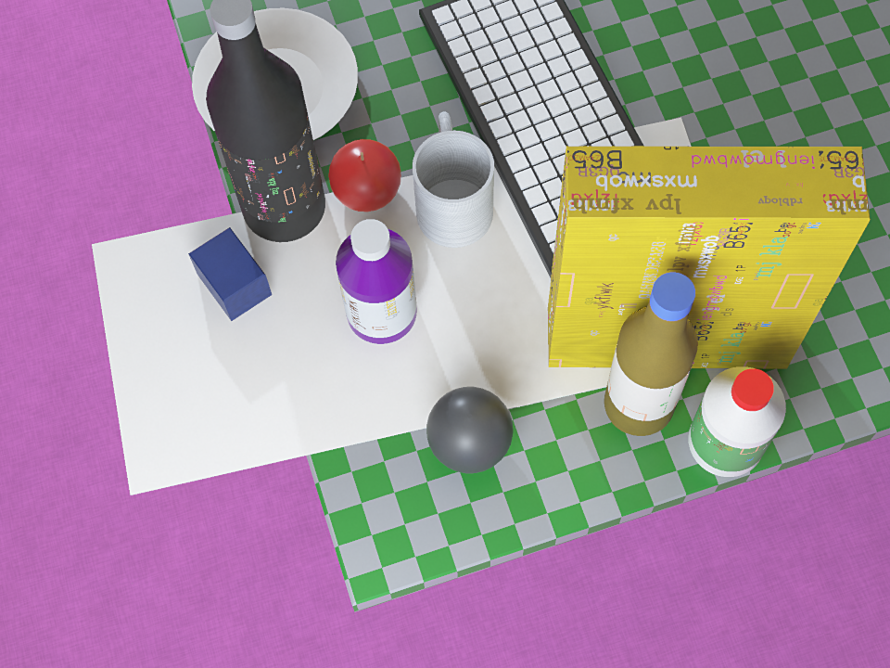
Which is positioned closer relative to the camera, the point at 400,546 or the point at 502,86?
the point at 400,546

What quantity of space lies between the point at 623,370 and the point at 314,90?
1.420 ft

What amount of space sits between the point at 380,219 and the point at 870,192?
44.2cm

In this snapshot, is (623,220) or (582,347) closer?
(623,220)

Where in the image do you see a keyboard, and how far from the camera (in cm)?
[528,96], 131.9 cm

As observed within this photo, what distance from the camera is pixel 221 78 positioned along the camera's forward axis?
1090 millimetres

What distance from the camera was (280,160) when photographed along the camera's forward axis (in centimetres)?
115.7

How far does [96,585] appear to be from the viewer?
6.919 ft

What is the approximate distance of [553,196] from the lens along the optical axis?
1.280m

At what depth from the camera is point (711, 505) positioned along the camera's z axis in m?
2.136

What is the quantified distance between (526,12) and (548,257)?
0.837ft

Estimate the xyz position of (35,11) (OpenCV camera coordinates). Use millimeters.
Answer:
(-708, -557, 2493)

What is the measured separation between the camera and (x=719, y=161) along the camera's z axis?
98.9 centimetres

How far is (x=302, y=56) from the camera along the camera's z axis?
135.8 cm

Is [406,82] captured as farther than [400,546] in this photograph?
Yes

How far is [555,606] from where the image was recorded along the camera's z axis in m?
2.084

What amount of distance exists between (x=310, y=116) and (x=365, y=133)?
2.12 inches

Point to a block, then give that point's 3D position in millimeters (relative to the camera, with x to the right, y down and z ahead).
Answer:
(230, 274), at (-183, -51, 1227)

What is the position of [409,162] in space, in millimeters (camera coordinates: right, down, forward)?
(-33, -156, 1317)
